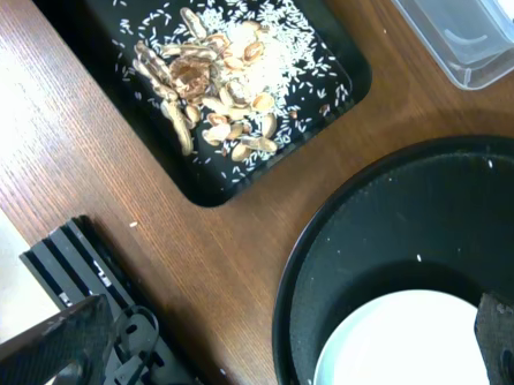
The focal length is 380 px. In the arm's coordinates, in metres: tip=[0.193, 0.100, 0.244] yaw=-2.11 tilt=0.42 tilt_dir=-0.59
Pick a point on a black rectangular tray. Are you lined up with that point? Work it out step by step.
Black rectangular tray: at (85, 0)
Spot straight below the gripper: (291, 207)
Gap right in the image: about -0.190 m
Gap up in the image: about 0.189 m
Image right, in the arm's axes = (cos(yaw), sin(yaw)) = (cos(-2.11), sin(-2.11)) = (-0.513, -0.858)
Image up, in the arm's axes = (-sin(yaw), cos(yaw)) = (0.858, -0.513)
Move = gap right * image right + gap up * image up = -0.190 * (-0.513, -0.858) + 0.189 * (0.858, -0.513) = (0.260, 0.066) m
Goal = tip + move = (0.193, 0.100) + (0.260, 0.066) = (0.453, 0.166) m
Length of the move = sqrt(0.260^2 + 0.066^2) = 0.268 m
Lined up (within 0.02 m)? 0.268 >= 0.02, so no
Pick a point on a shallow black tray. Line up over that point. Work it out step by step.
Shallow black tray: at (477, 204)
Spot straight below the gripper: (291, 207)
Gap right in the image: about 0.177 m
Gap up in the image: about 0.004 m
Image right, in the arm's axes = (cos(yaw), sin(yaw)) = (cos(-2.11), sin(-2.11)) = (-0.513, -0.858)
Image up, in the arm's axes = (-sin(yaw), cos(yaw)) = (0.858, -0.513)
Move = gap right * image right + gap up * image up = 0.177 * (-0.513, -0.858) + 0.004 * (0.858, -0.513) = (-0.087, -0.154) m
Goal = tip + move = (0.193, 0.100) + (-0.087, -0.154) = (0.106, -0.054) m
Length of the move = sqrt((-0.087)^2 + (-0.154)^2) = 0.177 m
Lined up before the move (within 0.02 m)? 0.177 >= 0.02, so no
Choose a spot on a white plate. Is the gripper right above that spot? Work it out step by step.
White plate: at (401, 345)
Spot straight below the gripper: (291, 207)
Gap right in the image: about 0.107 m
Gap up in the image: about -0.132 m
Image right, in the arm's axes = (cos(yaw), sin(yaw)) = (cos(-2.11), sin(-2.11)) = (-0.513, -0.858)
Image up, in the arm's axes = (-sin(yaw), cos(yaw)) = (0.858, -0.513)
Move = gap right * image right + gap up * image up = 0.107 * (-0.513, -0.858) + (-0.132) * (0.858, -0.513) = (-0.168, -0.024) m
Goal = tip + move = (0.193, 0.100) + (-0.168, -0.024) = (0.025, 0.076) m
Length of the move = sqrt((-0.168)^2 + (-0.024)^2) = 0.170 m
Lined up (within 0.02 m)? 0.170 >= 0.02, so no
